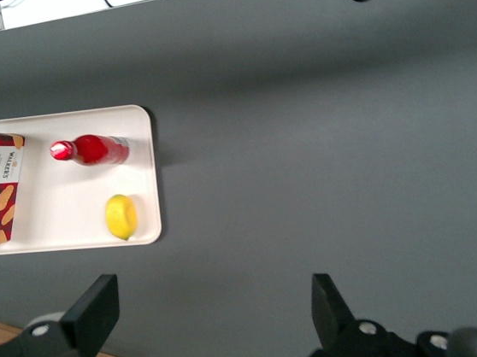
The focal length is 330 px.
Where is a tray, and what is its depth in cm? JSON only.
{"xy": [57, 205], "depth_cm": 65.3}
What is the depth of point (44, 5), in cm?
64.6
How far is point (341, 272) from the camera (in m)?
0.618
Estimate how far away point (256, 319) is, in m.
0.632
